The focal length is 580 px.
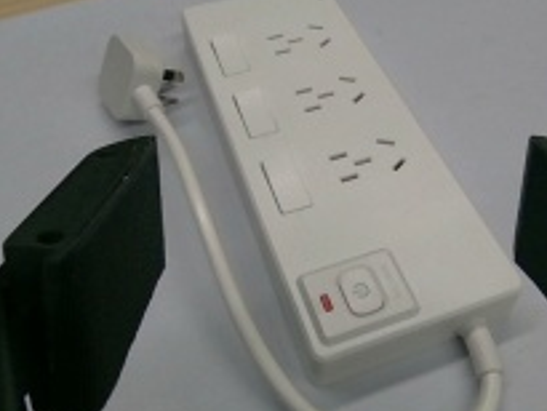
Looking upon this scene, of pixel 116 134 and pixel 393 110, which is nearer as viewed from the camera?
pixel 393 110

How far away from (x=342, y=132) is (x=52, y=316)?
203 mm

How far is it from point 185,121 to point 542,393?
206 mm

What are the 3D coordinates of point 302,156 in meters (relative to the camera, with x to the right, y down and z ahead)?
(0.013, -0.022, 0.255)

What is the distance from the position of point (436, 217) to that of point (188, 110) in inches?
5.71

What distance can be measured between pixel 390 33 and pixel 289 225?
0.16 m

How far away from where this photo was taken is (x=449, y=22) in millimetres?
340

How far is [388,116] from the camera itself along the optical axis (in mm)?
266

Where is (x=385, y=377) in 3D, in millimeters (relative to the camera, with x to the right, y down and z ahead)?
(43, 65, 222)

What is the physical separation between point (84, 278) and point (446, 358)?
182 millimetres

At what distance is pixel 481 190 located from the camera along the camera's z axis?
0.27 metres

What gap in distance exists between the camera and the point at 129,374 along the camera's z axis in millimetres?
228

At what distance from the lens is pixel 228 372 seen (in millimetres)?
226

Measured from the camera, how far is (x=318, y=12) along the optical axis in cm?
31.4

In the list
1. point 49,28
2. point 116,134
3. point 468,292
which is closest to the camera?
point 468,292

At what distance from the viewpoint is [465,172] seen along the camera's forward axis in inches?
10.82

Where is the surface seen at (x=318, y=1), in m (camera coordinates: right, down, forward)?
(0.026, -0.115, 0.319)

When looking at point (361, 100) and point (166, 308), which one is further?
point (361, 100)

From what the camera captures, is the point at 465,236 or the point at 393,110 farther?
the point at 393,110

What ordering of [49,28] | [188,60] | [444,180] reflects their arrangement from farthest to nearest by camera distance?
[49,28] → [188,60] → [444,180]

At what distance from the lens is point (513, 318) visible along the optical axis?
0.23 meters

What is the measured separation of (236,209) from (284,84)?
66 millimetres

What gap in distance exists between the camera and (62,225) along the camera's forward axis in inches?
3.10
